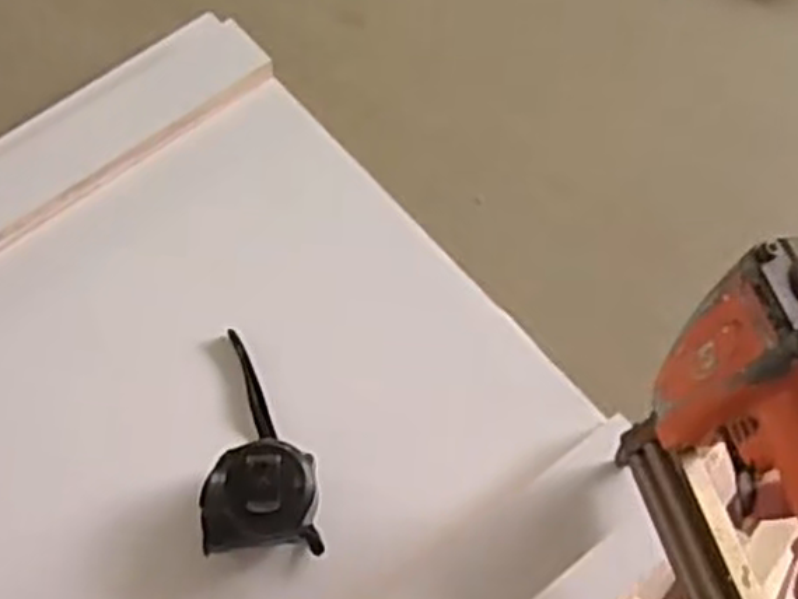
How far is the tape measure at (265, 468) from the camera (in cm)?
59.4
